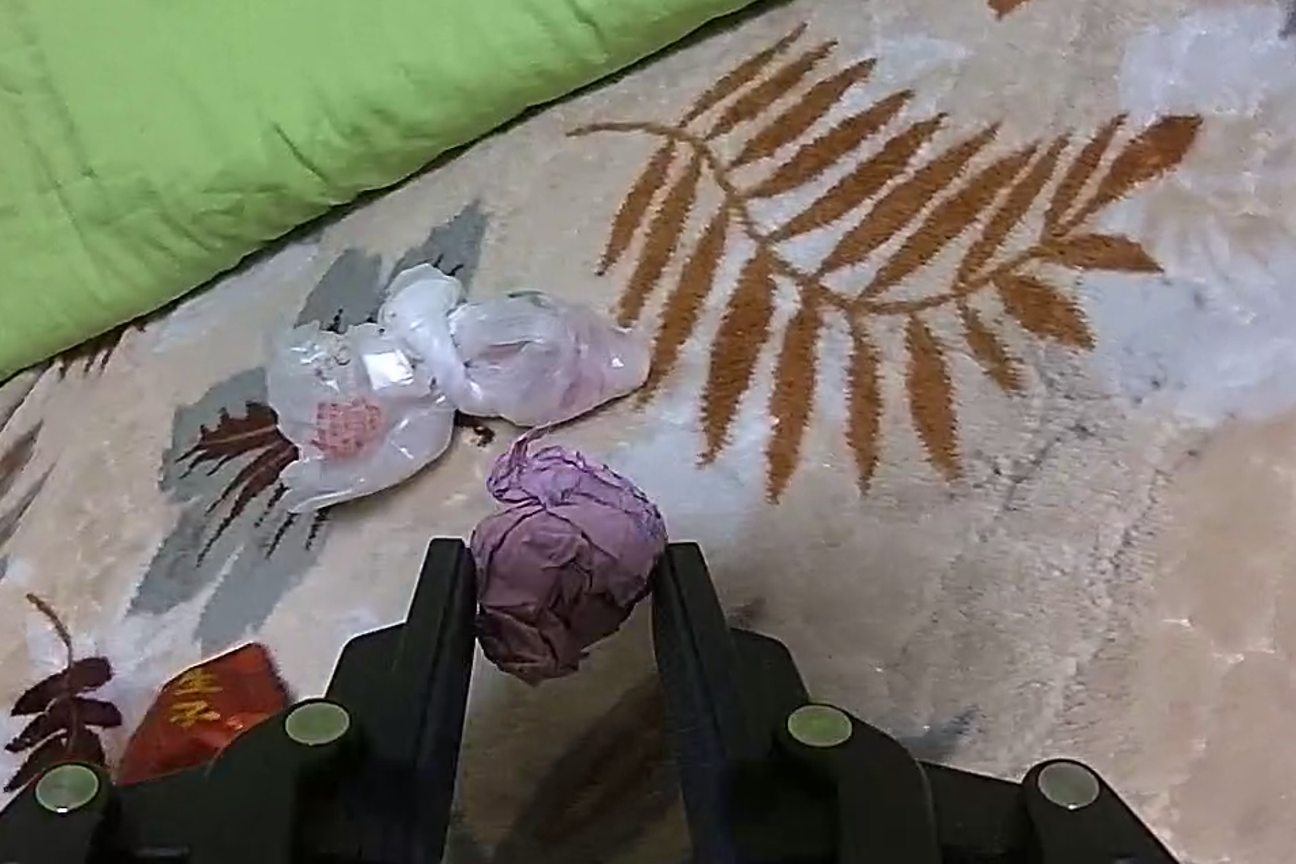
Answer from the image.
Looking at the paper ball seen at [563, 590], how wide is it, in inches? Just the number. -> 1.0
